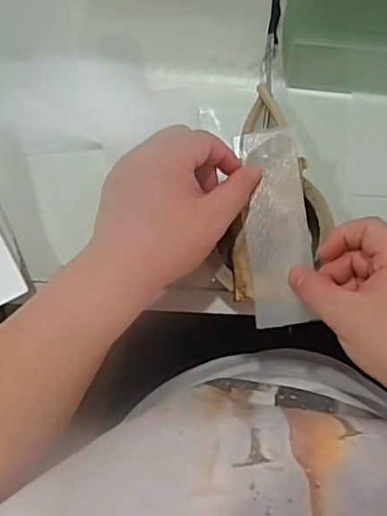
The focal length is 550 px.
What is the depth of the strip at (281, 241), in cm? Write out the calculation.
Edge pixels: (262, 132), (289, 326)
Real size ≈ 13.5 cm
Size in the image = √((289 − 262)² + (326 − 132)²) = 196 px
Depth = focal length × real size ÷ size in the image = 550 × 13.5 ÷ 196 = 37.9 cm
